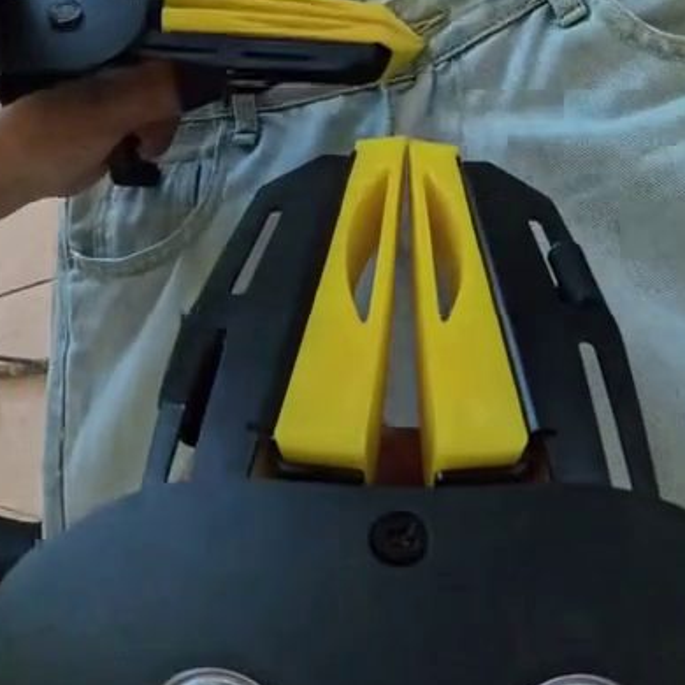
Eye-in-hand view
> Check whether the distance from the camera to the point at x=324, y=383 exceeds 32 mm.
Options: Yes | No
Yes
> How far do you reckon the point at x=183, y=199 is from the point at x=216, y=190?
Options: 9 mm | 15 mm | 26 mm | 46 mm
26 mm
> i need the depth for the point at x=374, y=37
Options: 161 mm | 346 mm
161 mm
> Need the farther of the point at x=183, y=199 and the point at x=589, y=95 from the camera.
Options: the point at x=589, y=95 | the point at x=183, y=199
the point at x=183, y=199
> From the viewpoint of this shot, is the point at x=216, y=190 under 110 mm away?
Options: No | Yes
No
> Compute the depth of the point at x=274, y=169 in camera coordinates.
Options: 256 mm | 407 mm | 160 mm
256 mm
